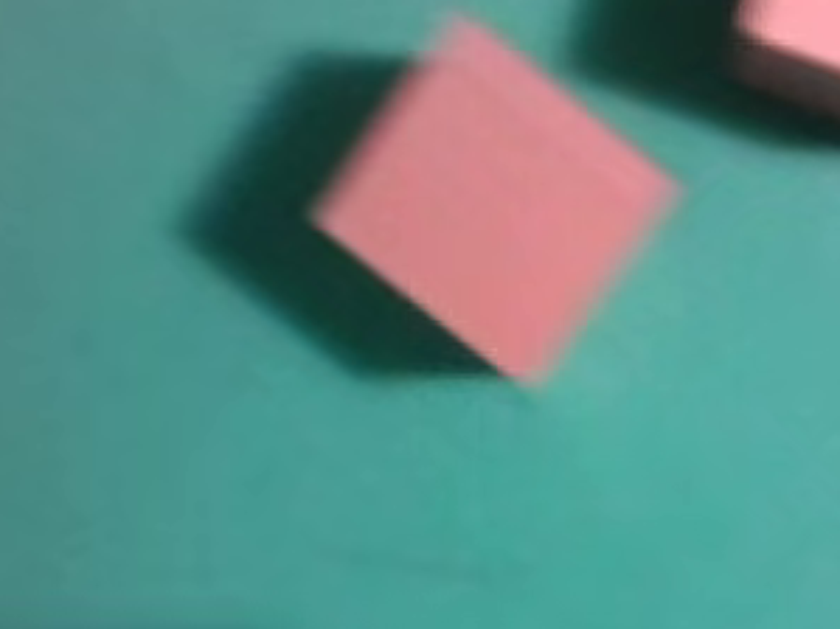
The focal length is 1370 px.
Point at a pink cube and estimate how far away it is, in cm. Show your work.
Location: (484, 192)
Endpoints: (383, 112), (606, 288)
Size in the image = sqrt((606 - 383)^2 + (288 - 112)^2) = 284 px
Actual size ≈ 3.2 cm
Distance = focal length * actual size / size in the image = 1370 * 3.2 / 284 = 15.4 cm
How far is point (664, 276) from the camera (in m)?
0.190
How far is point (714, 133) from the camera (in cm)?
18.7
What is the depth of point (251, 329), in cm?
19.2
